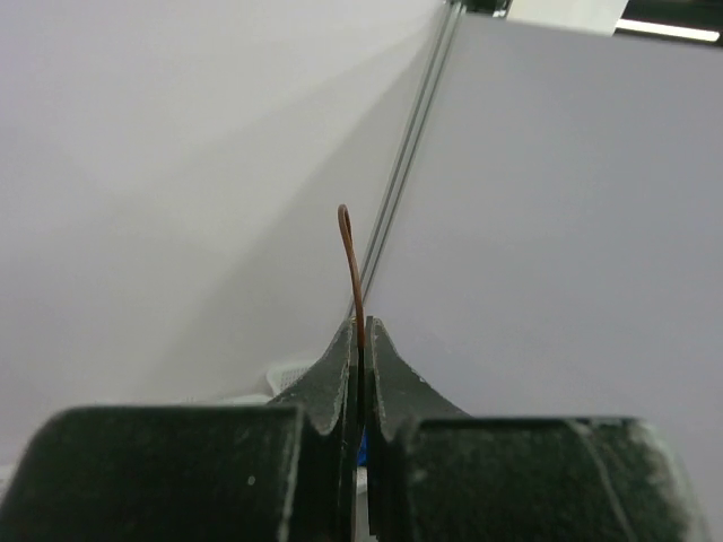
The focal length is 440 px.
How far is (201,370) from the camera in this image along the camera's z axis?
0.873 meters

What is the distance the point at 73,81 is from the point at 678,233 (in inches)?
33.30

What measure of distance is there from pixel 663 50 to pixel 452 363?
65.7 centimetres

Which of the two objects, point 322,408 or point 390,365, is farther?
point 390,365

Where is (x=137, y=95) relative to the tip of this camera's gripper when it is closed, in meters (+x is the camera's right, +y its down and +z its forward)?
(-0.302, -0.252, 0.427)

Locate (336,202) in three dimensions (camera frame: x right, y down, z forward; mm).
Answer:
(-66, -146, 922)

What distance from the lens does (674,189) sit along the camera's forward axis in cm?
65.7

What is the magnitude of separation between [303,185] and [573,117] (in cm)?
49.1

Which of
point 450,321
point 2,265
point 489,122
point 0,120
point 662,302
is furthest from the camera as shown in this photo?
point 450,321

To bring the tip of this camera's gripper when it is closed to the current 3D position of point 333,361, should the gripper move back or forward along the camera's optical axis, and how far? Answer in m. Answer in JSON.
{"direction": "back", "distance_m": 0.047}

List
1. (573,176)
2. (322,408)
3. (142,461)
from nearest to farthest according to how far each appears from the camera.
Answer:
1. (142,461)
2. (322,408)
3. (573,176)

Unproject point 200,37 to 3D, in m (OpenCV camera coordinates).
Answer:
(-0.228, -0.321, 0.598)

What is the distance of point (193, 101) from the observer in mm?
630

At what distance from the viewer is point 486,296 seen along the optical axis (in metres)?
0.880

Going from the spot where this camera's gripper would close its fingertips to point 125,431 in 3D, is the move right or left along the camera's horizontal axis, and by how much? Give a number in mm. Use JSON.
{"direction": "left", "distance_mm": 16}

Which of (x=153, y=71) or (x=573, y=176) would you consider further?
(x=573, y=176)

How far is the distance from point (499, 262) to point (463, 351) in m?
0.204

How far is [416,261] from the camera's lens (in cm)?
99.2

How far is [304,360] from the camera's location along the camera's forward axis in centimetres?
109.1

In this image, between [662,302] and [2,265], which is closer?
[2,265]

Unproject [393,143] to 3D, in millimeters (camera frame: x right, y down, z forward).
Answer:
(56, -279, 959)

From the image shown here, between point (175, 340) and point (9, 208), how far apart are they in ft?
1.122

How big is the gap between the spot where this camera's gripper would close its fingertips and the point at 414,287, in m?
0.859

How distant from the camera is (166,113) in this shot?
2.010ft

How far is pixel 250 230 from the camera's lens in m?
0.803

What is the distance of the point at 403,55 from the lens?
0.864 m

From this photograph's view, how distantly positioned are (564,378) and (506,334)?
0.128 m
